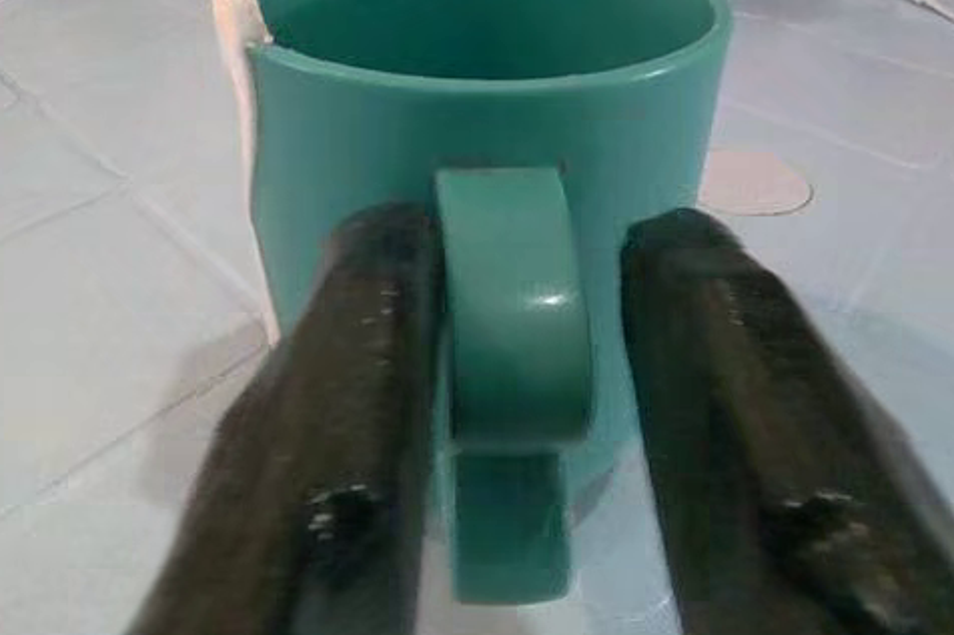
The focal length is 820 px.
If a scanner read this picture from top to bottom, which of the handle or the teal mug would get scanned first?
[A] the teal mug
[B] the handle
[A]
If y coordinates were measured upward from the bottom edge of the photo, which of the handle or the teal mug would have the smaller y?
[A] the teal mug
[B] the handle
[B]
